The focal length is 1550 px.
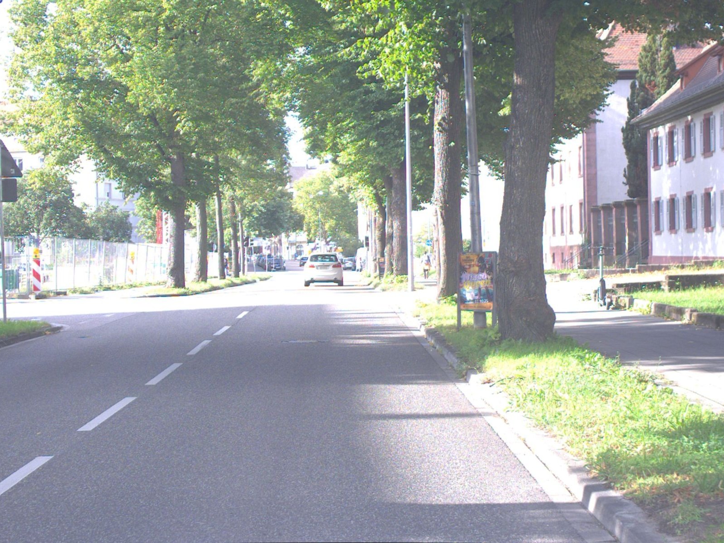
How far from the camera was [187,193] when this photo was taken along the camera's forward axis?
5823 centimetres

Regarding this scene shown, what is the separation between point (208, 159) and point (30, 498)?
169 ft

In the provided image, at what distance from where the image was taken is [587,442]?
1078 cm

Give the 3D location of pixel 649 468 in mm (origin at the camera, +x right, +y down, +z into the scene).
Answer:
(1716, 1164, 9264)

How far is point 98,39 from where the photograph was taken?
56175 millimetres

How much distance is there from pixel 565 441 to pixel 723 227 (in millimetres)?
51169

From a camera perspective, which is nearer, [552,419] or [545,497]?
[545,497]

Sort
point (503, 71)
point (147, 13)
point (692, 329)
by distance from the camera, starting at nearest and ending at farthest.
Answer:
point (692, 329) < point (503, 71) < point (147, 13)

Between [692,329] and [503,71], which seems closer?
[692,329]

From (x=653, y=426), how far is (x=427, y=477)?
6.95 feet

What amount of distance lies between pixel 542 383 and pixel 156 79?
1522 inches

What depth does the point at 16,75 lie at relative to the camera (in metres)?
54.8

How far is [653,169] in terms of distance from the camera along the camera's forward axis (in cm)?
7458

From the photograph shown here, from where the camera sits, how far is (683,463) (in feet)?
30.1

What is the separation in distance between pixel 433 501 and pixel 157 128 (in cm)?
4821

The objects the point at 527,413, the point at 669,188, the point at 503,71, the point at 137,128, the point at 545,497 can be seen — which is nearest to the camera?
the point at 545,497

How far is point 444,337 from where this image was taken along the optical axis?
24.1 metres

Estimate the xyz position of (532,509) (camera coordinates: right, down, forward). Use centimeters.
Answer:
(99, 137, 899)

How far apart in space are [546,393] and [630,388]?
96 centimetres

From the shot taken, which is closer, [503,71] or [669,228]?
[503,71]

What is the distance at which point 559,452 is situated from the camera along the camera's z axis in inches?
422

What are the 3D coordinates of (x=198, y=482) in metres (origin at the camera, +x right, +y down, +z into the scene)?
(-1.05, 1.34, 9.96)

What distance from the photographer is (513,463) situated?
10.8 meters
